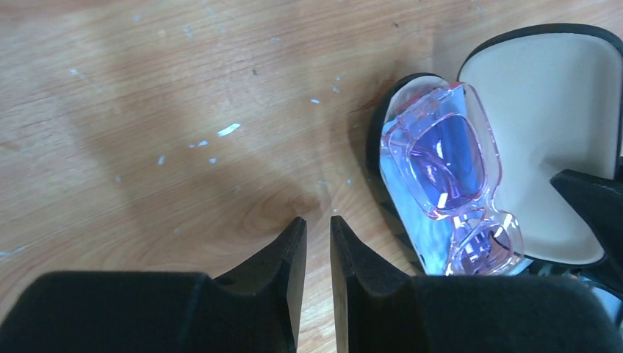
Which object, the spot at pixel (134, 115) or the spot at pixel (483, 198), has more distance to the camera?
The spot at pixel (483, 198).
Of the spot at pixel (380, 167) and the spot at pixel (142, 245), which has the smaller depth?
The spot at pixel (142, 245).
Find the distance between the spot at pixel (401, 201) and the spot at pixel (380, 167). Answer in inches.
About 0.8 inches.
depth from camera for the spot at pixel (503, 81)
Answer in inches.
About 5.6 inches.
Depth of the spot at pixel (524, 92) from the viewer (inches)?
About 5.5 inches.
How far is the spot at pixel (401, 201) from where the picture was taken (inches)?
About 5.9 inches.
